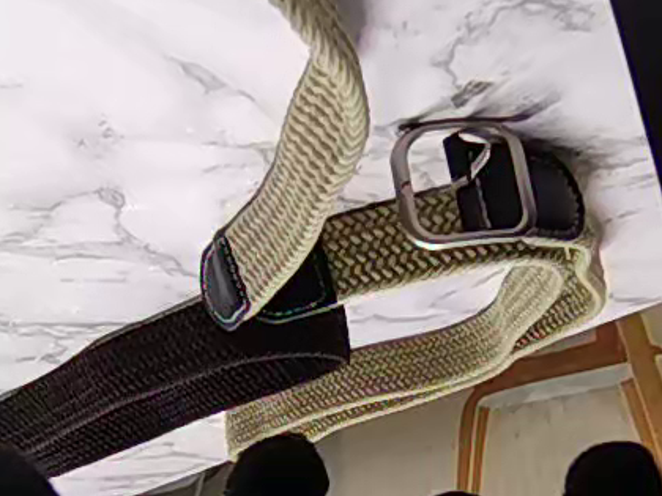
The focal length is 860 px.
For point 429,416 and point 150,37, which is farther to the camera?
point 429,416

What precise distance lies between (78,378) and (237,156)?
0.196 metres

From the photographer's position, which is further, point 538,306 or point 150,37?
point 538,306

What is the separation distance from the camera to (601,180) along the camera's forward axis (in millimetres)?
339

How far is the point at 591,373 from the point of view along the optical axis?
0.617 meters

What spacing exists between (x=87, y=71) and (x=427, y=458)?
0.508m

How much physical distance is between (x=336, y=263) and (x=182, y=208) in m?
0.060

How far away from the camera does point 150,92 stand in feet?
0.822

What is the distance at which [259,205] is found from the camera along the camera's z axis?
30.2cm

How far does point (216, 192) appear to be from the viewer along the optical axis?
1.004 ft

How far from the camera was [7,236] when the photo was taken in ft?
1.030

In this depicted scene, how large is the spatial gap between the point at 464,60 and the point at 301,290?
112 mm

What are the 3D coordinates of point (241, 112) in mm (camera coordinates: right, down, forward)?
(-25, -38, 264)

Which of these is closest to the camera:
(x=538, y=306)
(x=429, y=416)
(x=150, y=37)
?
(x=150, y=37)

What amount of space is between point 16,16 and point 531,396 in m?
0.508

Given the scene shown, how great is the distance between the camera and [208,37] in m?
0.232

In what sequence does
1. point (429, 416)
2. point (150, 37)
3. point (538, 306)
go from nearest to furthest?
1. point (150, 37)
2. point (538, 306)
3. point (429, 416)

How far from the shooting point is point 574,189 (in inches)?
12.19

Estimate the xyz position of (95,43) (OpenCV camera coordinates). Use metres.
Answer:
(-0.057, -0.049, 0.229)

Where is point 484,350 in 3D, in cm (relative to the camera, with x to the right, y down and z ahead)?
(8.2, 5.5, 45.0)

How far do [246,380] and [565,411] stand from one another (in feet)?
0.956

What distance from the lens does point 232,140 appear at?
0.911 feet
